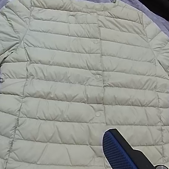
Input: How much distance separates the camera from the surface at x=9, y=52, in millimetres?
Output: 364 millimetres
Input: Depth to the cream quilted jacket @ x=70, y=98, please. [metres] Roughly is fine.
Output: 0.36 metres
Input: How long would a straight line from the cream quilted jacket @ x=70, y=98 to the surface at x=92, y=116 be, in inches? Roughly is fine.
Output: 2 inches
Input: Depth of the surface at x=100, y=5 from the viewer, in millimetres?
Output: 494 millimetres
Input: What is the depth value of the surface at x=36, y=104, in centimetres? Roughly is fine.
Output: 33 centimetres
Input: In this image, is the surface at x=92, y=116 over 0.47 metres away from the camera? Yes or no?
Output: No
